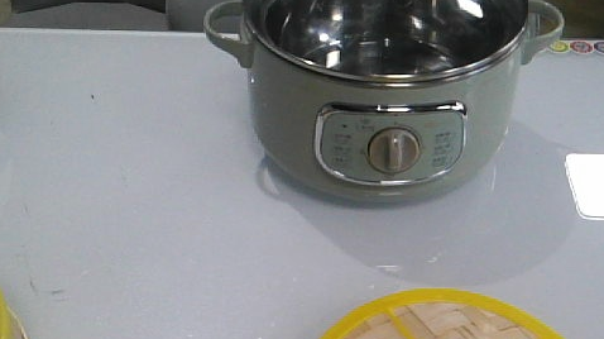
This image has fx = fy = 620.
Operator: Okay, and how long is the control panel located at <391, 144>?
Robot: 12.0 centimeters
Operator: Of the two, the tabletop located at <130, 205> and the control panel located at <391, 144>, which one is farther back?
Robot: the tabletop
